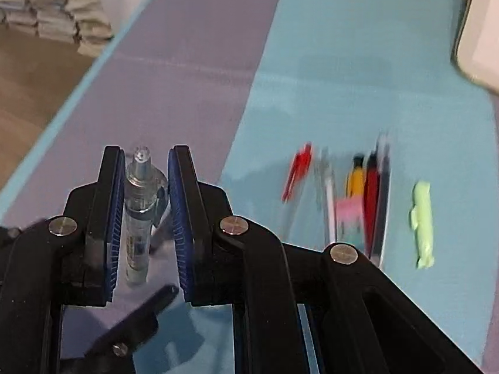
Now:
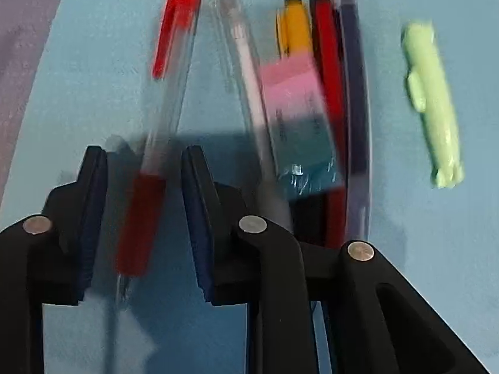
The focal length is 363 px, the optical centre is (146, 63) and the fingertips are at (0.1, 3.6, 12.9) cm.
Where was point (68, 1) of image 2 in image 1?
[232, 156]
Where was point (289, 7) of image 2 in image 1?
[355, 171]
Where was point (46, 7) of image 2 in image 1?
[218, 157]
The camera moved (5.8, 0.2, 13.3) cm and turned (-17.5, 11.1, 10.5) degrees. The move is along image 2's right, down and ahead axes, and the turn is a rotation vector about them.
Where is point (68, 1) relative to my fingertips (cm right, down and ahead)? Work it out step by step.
In image 1: (232, 156)
Lens distortion: too large to triangulate
Depth ≈ 17.2 cm
Right of the camera = (x - centre x) × depth / focal length = (68 - 146) × 17.2 / 363 = -3.7 cm
Down from the camera = (y - centre y) × depth / focal length = (1 - 63) × 17.2 / 363 = -2.9 cm
Offset = (right, down, depth) - fingertips = (-3.7, -2.9, 17.2) - (0.1, 3.6, 12.9) = (-3.8, -6.5, 4.3) cm
If I closed now, would that point be between the fingertips? no
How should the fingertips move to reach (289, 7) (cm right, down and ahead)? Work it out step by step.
In image 1: (355, 171)
Lens distortion: too large to triangulate
Depth ≈ 13.8 cm
Right of the camera ≈ 5.8 cm
Down from the camera ≈ -2.3 cm
Offset = (right, down, depth) - fingertips = (5.8, -2.3, 13.8) - (0.1, 3.6, 12.9) = (5.7, -5.9, 0.9) cm
If I closed now, would that point be between the fingertips? no
